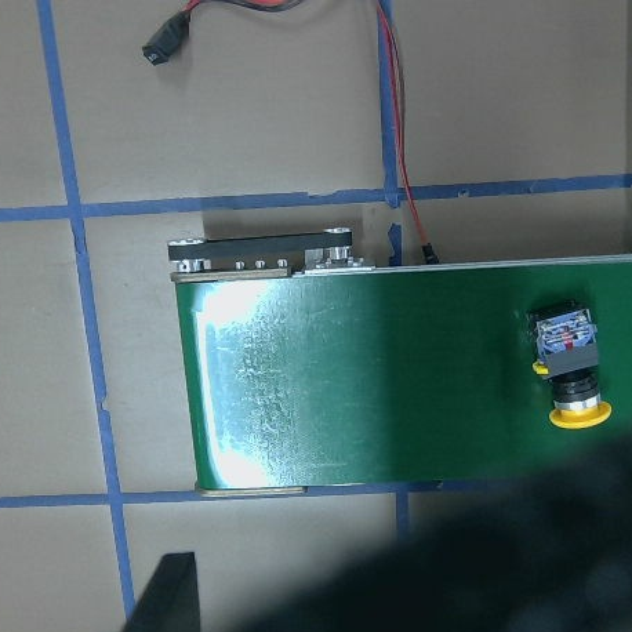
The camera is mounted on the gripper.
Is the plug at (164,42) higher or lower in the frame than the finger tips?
Higher

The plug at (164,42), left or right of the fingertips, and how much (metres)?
Left: 0.132 metres

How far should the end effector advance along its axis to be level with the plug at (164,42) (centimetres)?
~30.5 centimetres

